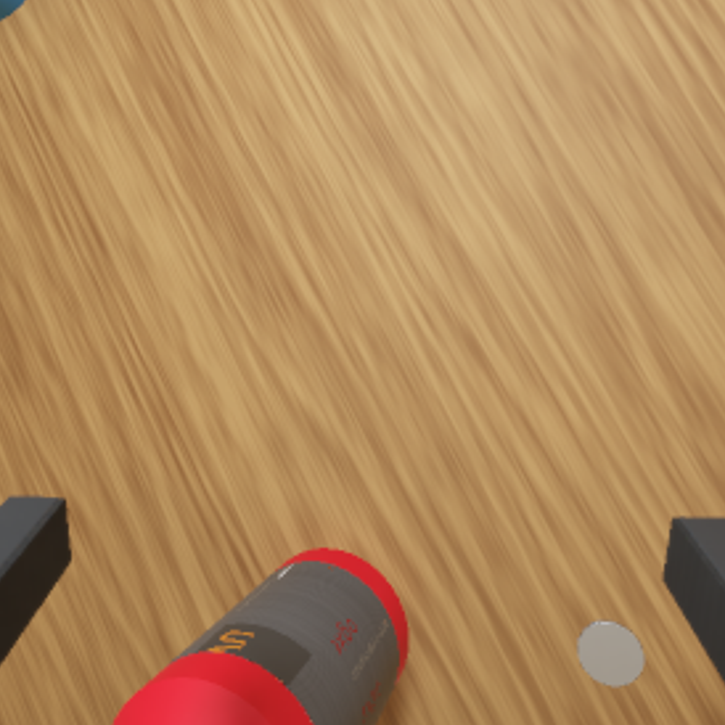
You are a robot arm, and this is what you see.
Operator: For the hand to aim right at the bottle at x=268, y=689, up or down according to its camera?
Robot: down
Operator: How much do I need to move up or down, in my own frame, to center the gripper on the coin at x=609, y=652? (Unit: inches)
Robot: 5 down
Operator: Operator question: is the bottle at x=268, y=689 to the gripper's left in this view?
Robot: yes
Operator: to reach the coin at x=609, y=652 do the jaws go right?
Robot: yes
